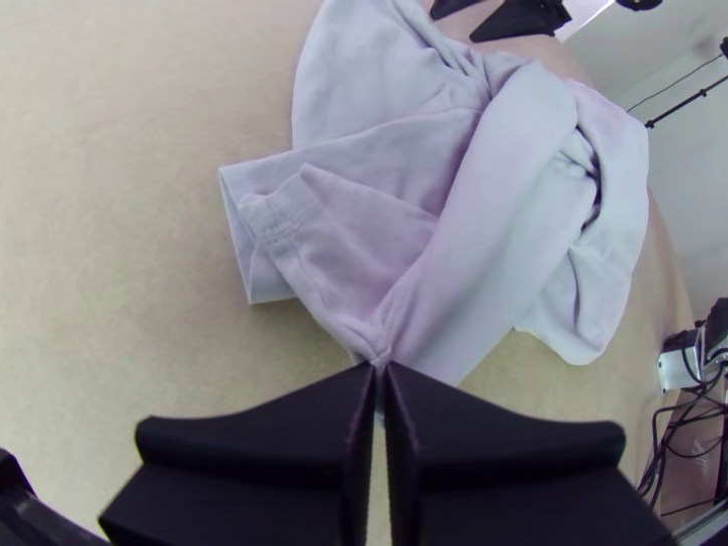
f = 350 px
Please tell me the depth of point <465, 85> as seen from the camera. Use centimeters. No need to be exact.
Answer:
23
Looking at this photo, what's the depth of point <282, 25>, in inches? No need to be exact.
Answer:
8
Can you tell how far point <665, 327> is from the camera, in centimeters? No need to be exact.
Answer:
37
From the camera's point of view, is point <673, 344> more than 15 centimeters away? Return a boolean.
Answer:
true
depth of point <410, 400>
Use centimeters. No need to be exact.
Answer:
7
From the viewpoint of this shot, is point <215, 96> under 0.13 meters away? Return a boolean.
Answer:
false
